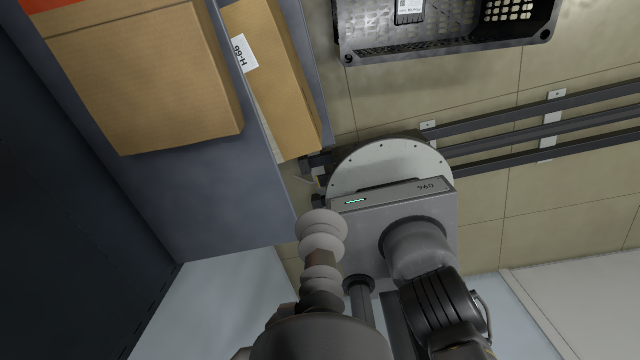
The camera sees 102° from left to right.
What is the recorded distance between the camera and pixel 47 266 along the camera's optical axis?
0.333 metres

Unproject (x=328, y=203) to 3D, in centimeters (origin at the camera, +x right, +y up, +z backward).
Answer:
(2.1, -5.7, -63.8)

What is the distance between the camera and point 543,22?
0.594 metres

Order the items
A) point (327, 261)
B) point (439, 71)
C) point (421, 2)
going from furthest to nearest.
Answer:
point (439, 71) → point (421, 2) → point (327, 261)

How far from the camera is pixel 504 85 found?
94.9cm

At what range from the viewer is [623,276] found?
1.243m

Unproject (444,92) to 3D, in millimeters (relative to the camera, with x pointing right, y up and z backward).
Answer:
(459, 323, -961)

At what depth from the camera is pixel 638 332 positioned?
105.2 cm

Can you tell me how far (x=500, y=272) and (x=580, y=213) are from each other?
0.459 metres

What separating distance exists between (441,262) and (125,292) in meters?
0.559

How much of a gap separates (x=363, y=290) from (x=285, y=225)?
1.001ft

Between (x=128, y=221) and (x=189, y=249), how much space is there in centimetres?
12.1

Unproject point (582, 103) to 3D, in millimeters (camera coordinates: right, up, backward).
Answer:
(946, 276, -940)

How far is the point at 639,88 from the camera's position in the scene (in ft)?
2.999

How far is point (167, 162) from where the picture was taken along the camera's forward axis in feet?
1.422

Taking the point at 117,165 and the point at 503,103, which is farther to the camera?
the point at 503,103

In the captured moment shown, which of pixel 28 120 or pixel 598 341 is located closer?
pixel 28 120

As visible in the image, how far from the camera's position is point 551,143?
104.5cm

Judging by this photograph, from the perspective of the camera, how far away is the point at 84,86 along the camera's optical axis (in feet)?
1.093

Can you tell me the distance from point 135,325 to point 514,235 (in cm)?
153.9

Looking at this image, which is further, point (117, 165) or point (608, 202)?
point (608, 202)

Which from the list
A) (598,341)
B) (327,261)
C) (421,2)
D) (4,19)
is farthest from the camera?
(598,341)

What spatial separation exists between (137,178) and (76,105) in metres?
0.133
